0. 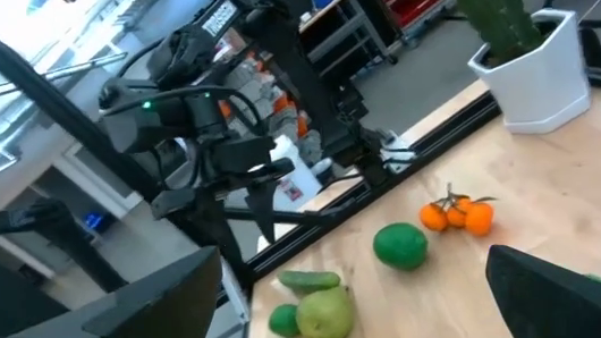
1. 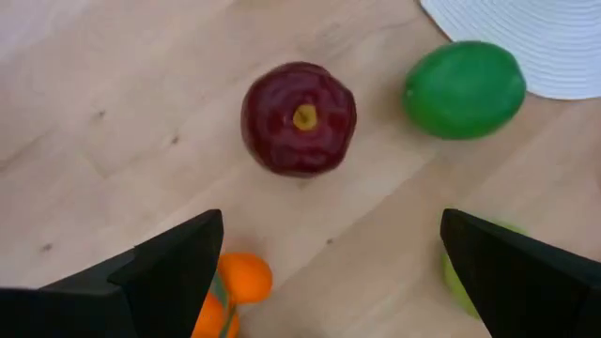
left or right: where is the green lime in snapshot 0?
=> right
